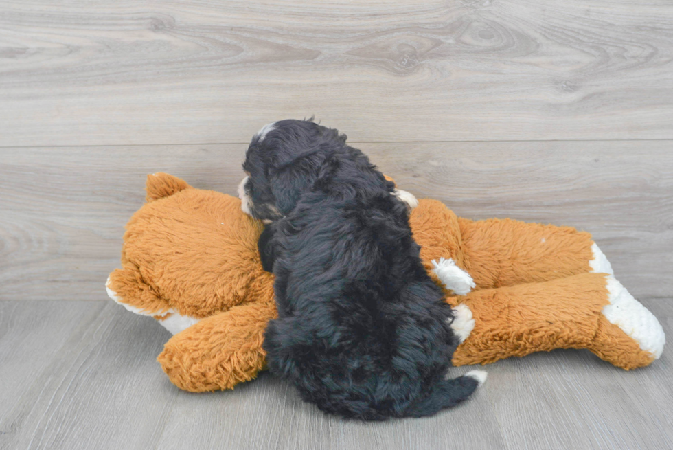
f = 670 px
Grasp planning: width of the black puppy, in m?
Close to 0.163 m.

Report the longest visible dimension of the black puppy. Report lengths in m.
close to 0.298 m

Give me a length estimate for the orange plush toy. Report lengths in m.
0.574 m or so.

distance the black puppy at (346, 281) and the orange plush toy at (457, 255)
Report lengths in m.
0.165 m

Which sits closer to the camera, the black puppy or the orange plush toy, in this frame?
The black puppy is closest.

